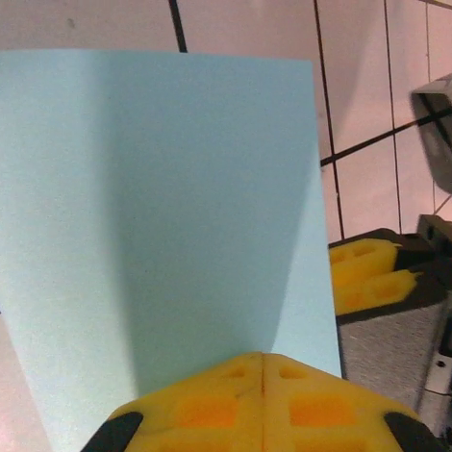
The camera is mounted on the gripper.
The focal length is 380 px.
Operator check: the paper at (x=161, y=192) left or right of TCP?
Left
